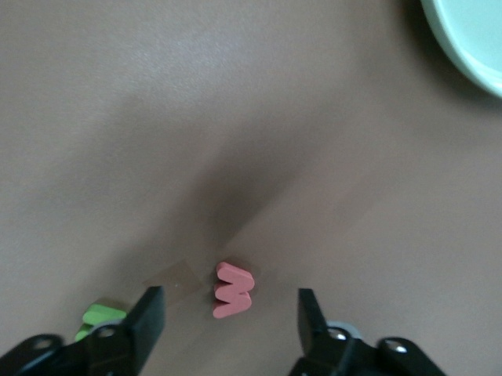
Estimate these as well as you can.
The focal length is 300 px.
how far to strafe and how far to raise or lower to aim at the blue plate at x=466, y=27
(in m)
0.135 m right and 0.152 m up.

